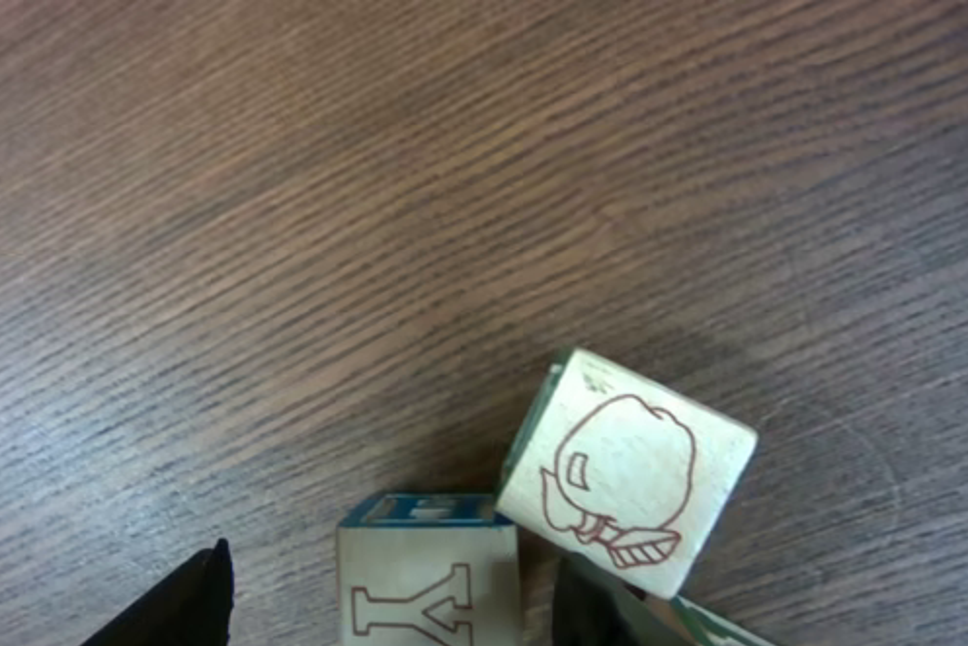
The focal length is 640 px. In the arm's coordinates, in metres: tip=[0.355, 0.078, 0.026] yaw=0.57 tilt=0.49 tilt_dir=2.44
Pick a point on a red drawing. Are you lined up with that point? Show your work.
Red drawing: at (404, 613)
Spot straight below the gripper: (397, 567)
Gap right in the image ≈ 0.002 m
Gap up in the image ≈ -0.007 m
Image right, in the arm's axes = (cos(yaw), sin(yaw)) = (cos(0.57), sin(0.57)) = (0.842, 0.540)
Image up, in the arm's axes = (-sin(yaw), cos(yaw)) = (-0.540, 0.842)
Move = gap right × image right + gap up × image up = 0.002 × (0.842, 0.540) + (-0.007) × (-0.540, 0.842) = (0.005, -0.005) m
Target = tip + move = (0.355, 0.078) + (0.005, -0.005) = (0.360, 0.073) m
Length of the move = √(0.005² + (-0.005)²) = 0.007 m
Lined up (within 0.02 m)? 0.007 < 0.02, so yes
